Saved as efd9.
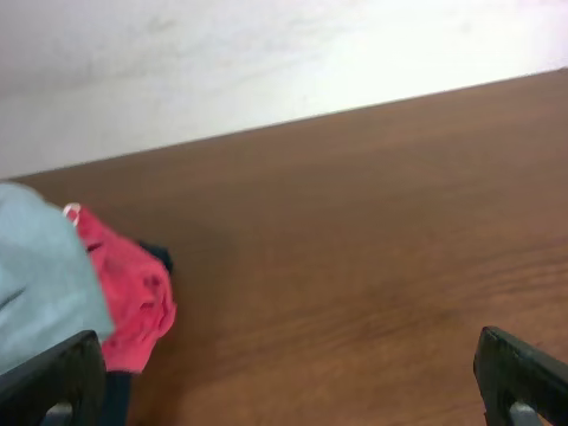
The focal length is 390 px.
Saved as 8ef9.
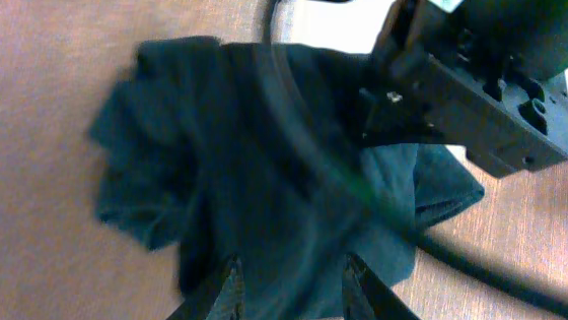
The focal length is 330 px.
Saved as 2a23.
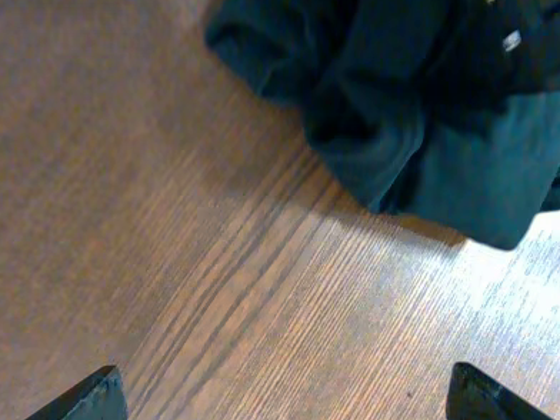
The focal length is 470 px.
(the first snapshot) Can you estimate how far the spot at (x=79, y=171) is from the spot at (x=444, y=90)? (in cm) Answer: Around 59.8 cm
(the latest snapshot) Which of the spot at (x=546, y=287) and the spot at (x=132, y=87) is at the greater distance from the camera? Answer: The spot at (x=546, y=287)
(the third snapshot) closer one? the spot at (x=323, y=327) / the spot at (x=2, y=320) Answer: The spot at (x=2, y=320)
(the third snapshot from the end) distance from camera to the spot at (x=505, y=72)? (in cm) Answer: Around 64.2 cm
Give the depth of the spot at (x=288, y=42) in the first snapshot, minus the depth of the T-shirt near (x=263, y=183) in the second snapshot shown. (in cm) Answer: 35.8 cm
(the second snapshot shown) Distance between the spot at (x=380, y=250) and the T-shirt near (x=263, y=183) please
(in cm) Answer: Around 8.4 cm
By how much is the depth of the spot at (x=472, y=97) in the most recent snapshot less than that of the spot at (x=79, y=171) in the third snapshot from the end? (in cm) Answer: 37.4 cm
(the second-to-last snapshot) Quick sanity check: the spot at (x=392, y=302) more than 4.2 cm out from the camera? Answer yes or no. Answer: Yes
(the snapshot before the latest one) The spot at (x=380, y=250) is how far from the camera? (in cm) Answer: Around 20.5 cm
